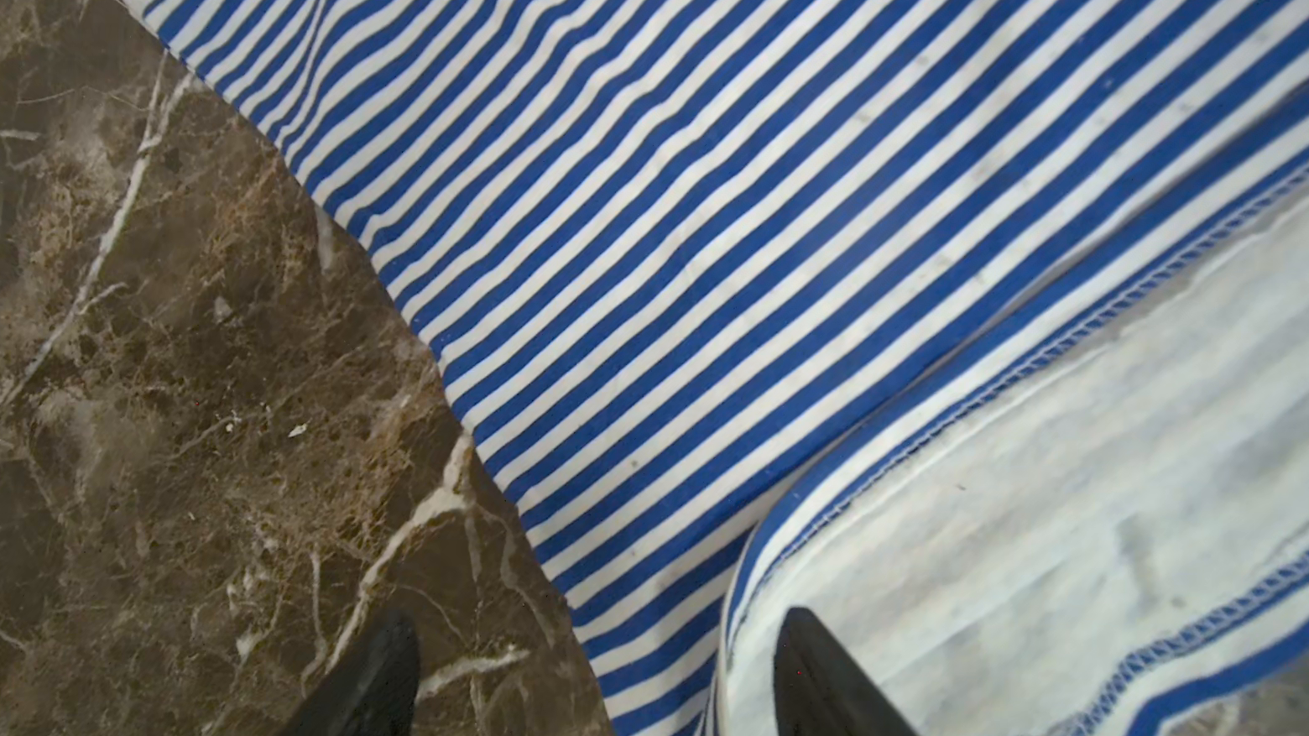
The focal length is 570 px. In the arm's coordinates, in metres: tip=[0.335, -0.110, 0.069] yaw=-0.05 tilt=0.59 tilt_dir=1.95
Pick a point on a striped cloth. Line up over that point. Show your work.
Striped cloth: at (744, 110)
Where the gripper would land: (655, 531)
Gap right in the image ≈ 0.026 m
Gap up in the image ≈ 0.104 m
Image right, in the arm's axes = (cos(yaw), sin(yaw)) = (cos(-0.05), sin(-0.05)) = (0.999, -0.050)
Image up, in the arm's axes = (-sin(yaw), cos(yaw)) = (0.050, 0.999)
Move = gap right × image right + gap up × image up = 0.026 × (0.999, -0.050) + 0.104 × (0.050, 0.999) = (0.031, 0.103) m
New position = tip + move = (0.335, -0.110) + (0.031, 0.103) = (0.366, -0.007) m
Distance to move = √(0.031² + 0.103²) = 0.108 m
Lined up to begin with (within 0.02 m)? 0.108 ≥ 0.02, so no
